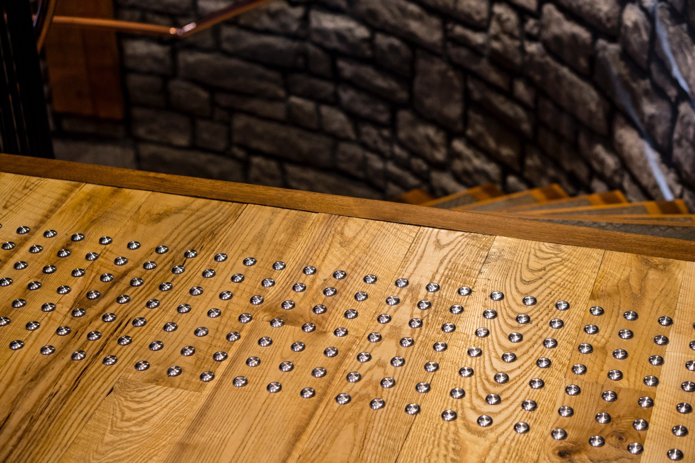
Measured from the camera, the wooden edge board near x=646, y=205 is 4.40 metres away.
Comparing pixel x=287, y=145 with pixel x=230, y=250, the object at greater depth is pixel x=287, y=145.
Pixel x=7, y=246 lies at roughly 3.34 metres from the camera.
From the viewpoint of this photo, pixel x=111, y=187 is 3.50 metres away.
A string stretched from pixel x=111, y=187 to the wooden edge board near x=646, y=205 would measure 1.98 metres.
